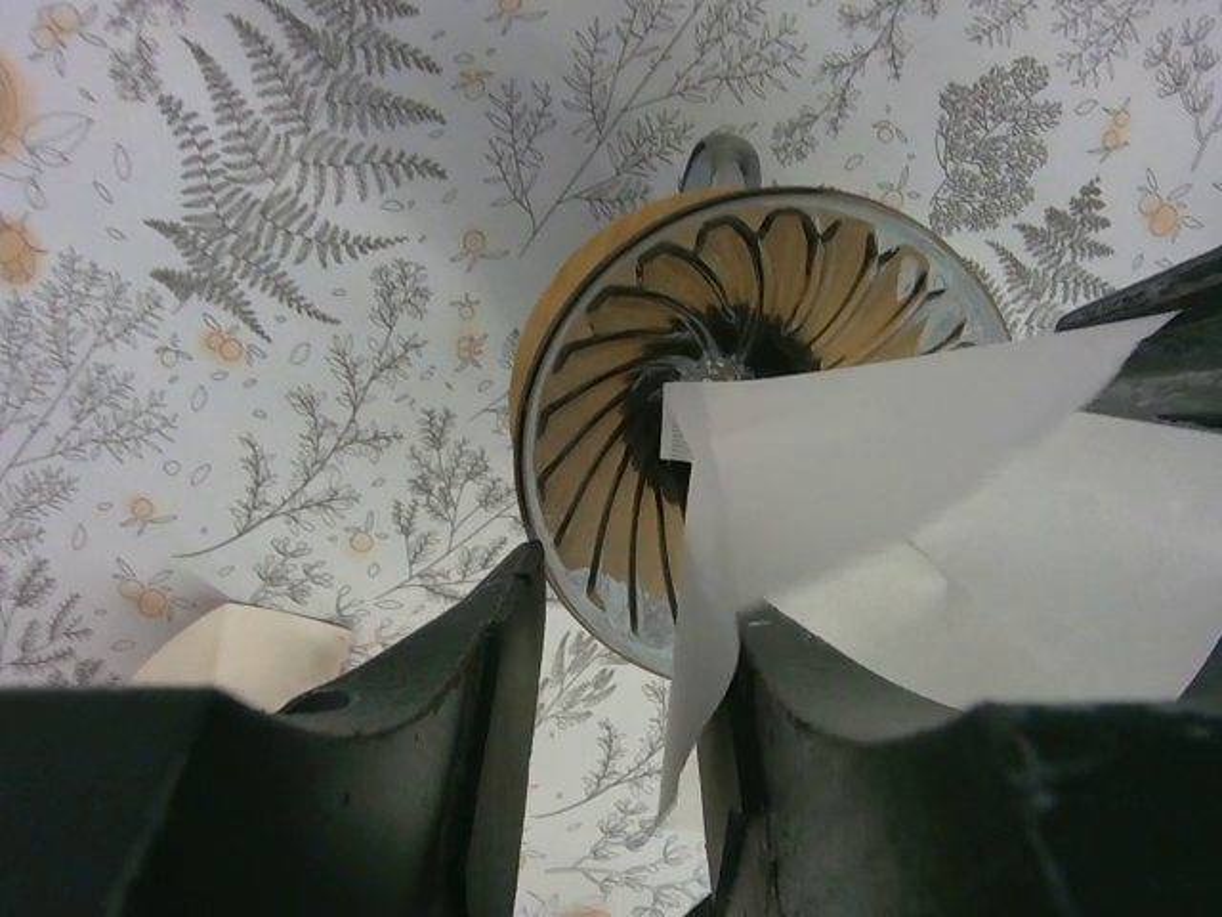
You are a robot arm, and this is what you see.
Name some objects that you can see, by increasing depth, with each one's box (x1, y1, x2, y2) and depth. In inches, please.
glass coffee dripper: [510, 134, 1008, 676]; 6.6 in
beige paper object: [130, 604, 349, 711]; 12.9 in

